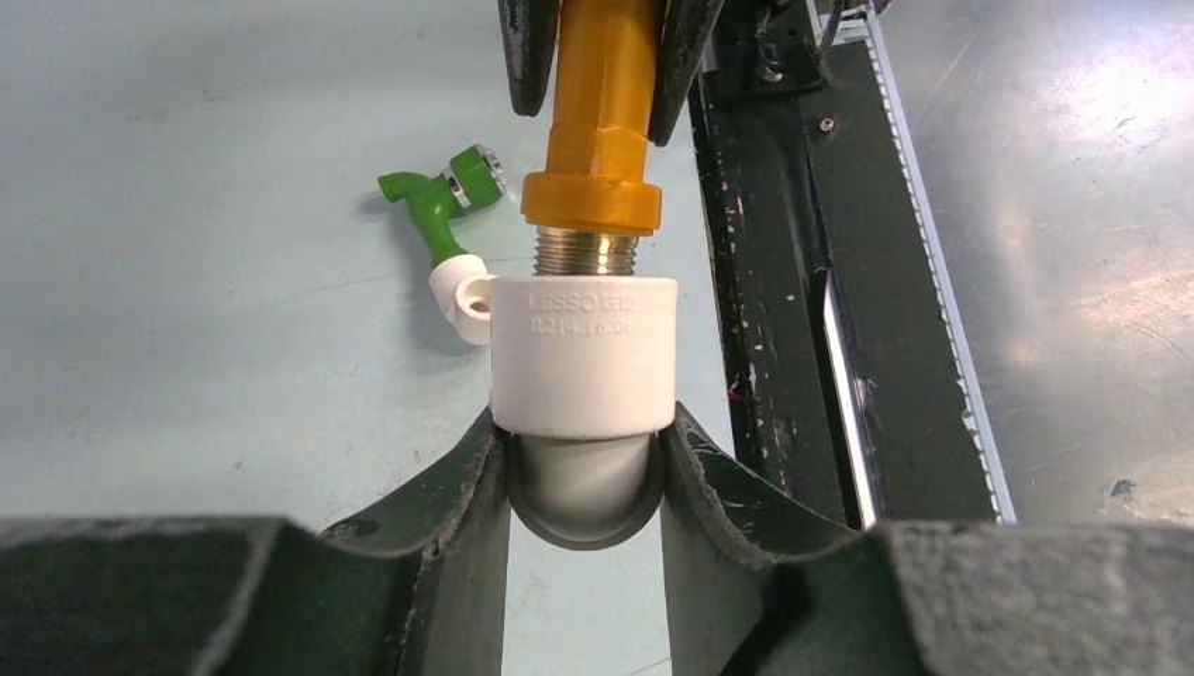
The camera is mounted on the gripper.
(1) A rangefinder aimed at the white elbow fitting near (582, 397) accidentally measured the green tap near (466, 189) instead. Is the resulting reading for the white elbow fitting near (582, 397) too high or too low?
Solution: Too high
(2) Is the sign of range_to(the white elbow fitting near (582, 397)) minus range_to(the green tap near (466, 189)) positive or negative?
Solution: Negative
